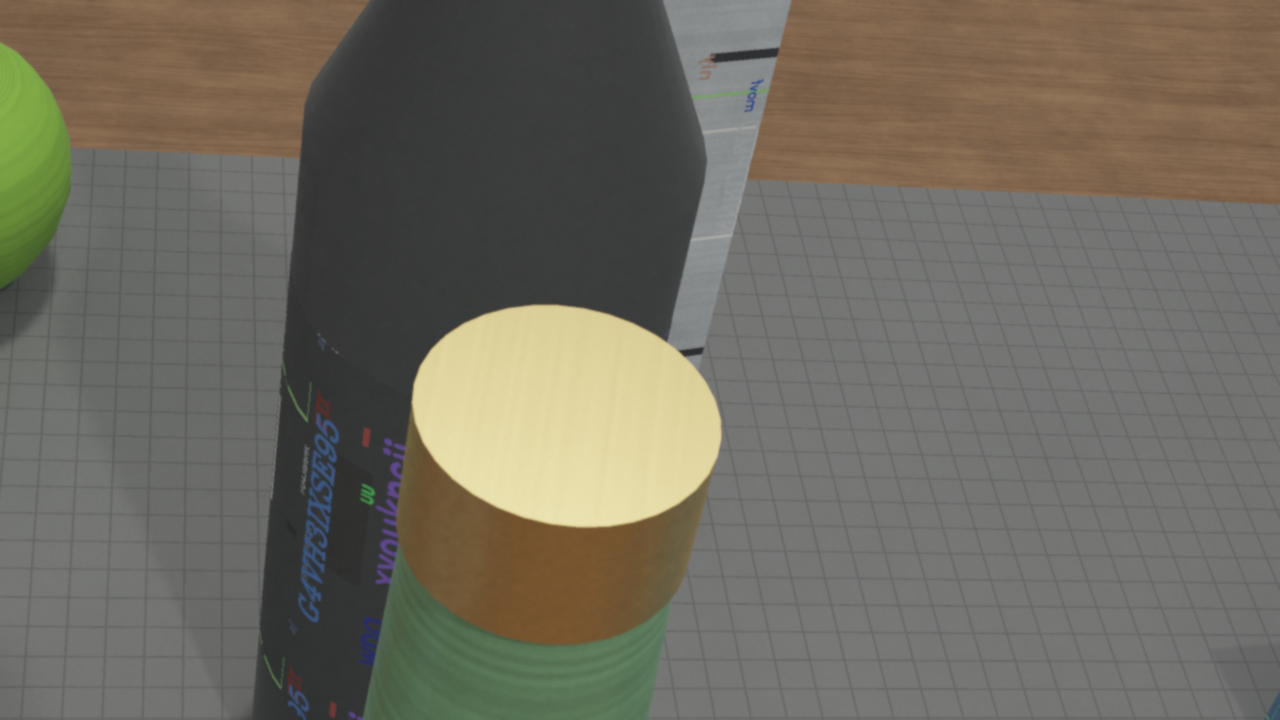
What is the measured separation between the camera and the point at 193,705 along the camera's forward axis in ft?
1.865

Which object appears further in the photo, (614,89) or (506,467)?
(614,89)

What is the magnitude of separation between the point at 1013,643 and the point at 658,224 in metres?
0.240

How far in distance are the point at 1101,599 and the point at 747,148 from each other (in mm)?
163

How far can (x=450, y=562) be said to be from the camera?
0.746ft

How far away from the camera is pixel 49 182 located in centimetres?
62.7

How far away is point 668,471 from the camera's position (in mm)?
226

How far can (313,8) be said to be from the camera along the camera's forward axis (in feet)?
6.720

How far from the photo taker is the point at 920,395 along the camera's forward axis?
2.266 ft

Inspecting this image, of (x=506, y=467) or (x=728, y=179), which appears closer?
(x=506, y=467)

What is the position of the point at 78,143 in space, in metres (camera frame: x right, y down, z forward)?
(-0.440, -0.170, 1.869)

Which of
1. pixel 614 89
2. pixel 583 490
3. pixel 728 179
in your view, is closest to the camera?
pixel 583 490

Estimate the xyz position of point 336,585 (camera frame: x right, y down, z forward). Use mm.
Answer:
(-62, 46, 486)

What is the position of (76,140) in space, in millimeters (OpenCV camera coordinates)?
(-443, -172, 1871)

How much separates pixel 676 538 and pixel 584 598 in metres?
0.011

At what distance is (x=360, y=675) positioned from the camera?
500 millimetres

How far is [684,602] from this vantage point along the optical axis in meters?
0.618

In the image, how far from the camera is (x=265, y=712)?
0.539m

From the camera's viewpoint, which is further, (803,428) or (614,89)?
(803,428)

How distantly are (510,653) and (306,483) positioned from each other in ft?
0.822

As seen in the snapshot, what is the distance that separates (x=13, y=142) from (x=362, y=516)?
0.655 feet

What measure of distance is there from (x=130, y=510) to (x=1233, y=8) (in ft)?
6.108

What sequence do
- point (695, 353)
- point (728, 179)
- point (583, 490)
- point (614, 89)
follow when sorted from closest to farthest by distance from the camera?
point (583, 490), point (614, 89), point (728, 179), point (695, 353)
